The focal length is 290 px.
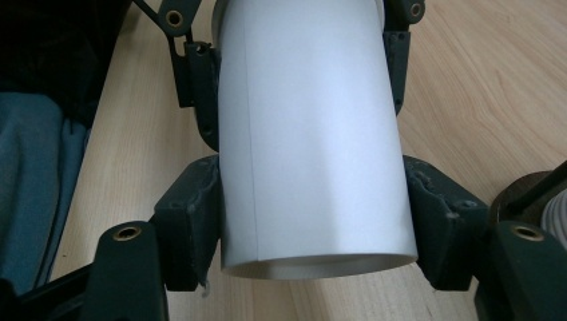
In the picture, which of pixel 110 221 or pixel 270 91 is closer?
pixel 270 91

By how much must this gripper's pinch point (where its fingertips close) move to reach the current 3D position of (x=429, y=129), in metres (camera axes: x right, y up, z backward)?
(0.104, 0.030, -0.110)

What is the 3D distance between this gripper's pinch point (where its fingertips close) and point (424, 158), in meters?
0.132

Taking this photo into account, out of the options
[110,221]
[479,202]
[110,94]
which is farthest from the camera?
[110,94]

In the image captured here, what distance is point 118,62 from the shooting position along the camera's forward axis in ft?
0.934

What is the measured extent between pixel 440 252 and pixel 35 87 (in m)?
0.348

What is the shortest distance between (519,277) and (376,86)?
54 mm

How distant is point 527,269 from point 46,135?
0.274m

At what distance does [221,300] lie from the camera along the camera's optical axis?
15.9 centimetres

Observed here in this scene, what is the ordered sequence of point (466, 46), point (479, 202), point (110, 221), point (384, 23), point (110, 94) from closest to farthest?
point (479, 202) < point (384, 23) < point (110, 221) < point (110, 94) < point (466, 46)

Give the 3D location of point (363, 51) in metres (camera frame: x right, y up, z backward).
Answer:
(0.023, 0.031, -0.082)

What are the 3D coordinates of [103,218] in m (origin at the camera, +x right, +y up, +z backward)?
(-0.117, -0.038, -0.189)

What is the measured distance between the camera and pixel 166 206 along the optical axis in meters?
0.066

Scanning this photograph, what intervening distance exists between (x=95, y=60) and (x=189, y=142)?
169mm

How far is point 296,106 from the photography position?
74 mm

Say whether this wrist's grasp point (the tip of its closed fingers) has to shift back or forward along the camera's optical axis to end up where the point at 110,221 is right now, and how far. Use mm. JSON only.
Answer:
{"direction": "forward", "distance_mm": 76}

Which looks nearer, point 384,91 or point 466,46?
point 384,91

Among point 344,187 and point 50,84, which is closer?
point 344,187

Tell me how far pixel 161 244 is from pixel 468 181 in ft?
0.657

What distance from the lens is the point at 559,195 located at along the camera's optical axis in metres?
0.162

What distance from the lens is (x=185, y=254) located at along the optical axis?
0.223 feet

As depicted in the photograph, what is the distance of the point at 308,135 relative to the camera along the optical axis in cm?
7.2

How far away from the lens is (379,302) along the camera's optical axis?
0.155 m

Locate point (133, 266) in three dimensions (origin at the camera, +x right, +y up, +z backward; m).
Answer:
(-0.029, -0.021, -0.056)

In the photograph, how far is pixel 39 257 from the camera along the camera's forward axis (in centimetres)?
16.7

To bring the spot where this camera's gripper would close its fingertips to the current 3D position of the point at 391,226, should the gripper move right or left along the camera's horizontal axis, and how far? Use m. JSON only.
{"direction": "right", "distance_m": 0.018}

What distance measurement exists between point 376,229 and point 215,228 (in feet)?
0.141
